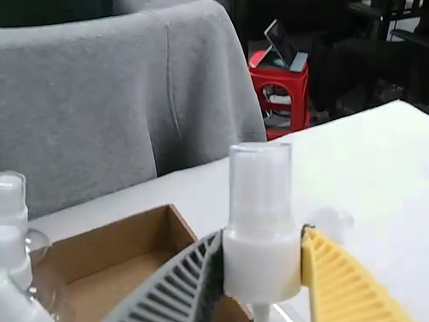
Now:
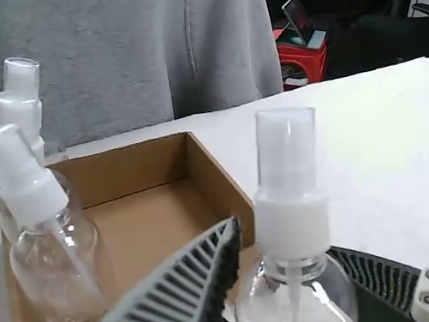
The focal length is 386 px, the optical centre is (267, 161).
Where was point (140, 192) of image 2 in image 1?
[124, 264]
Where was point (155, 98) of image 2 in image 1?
[139, 160]
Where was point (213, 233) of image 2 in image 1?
on the gripper
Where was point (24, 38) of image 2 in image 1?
[9, 121]
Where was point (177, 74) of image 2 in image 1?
[161, 134]
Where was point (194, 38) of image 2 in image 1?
[177, 100]
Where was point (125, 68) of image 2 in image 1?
[109, 137]
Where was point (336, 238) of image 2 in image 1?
hidden
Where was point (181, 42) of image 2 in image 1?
[164, 105]
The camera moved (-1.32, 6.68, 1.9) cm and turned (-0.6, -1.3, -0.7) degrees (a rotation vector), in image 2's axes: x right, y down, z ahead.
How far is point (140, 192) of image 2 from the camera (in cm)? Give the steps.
Same point in image 1: (124, 264)
Lens distortion: small
With the camera's turn undone = (124, 264) rotated by (0.6, 1.3, 0.7) degrees = (133, 257)
Disparity in y = 257 - 192 = 65 px
Pixels from centre = 257 - 161 = 96 px
Depth = (focal length · move down - pixels from centre · move ahead) / disparity = (386 · 6.68 - 96 · 1.9) / 65 = (2578.48 - 182.4) / 65 = 2396.08 / 65 = 36.9 cm
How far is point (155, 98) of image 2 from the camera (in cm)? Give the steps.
Same point in image 1: (139, 160)
Lens distortion: small
With the camera's turn undone = (139, 160) rotated by (0.6, 1.3, 0.7) degrees = (149, 154)
Disparity in y = 154 - 98 = 56 px
Pixels from centre = 154 - 161 = -7 px
Depth = (focal length · move down - pixels from centre · move ahead) / disparity = (386 · 6.68 - (-7) · 1.9) / 56 = (2578.48 - (-13.3)) / 56 = 2591.78 / 56 = 46.3 cm
